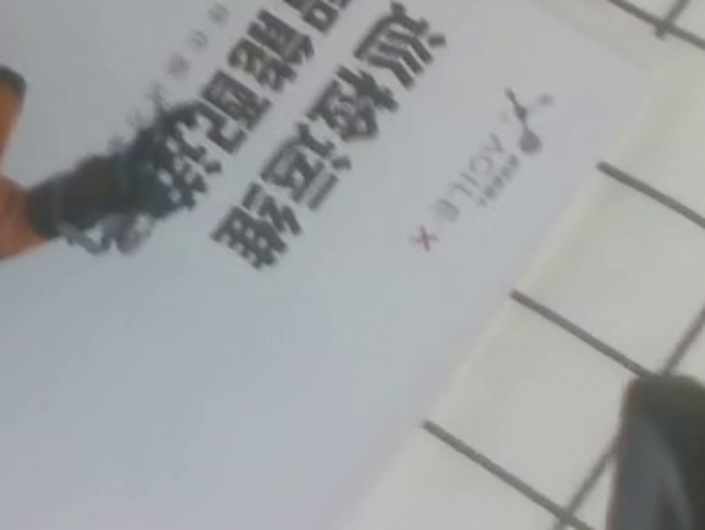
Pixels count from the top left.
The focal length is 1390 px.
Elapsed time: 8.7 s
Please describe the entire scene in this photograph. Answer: A pale printed sheet bearing large dark Chinese characters and a small logo lies at an angle on a white surface marked with dark lines. An orange and dark shape appears at the left edge, overlapping the area of the lettering. A blurred dark object, possibly part of the gripper, is visible at the lower right.
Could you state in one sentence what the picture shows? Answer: The picture shows a slightly blurred close view of a pale sheet printed with Chinese characters and a logo, resting on a white surface with dark grid lines.
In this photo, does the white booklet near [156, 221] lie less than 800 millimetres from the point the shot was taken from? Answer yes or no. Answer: yes
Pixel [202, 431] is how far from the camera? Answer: about 356 millimetres
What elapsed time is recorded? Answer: 8.7 seconds
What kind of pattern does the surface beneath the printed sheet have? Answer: White with dark grid lines
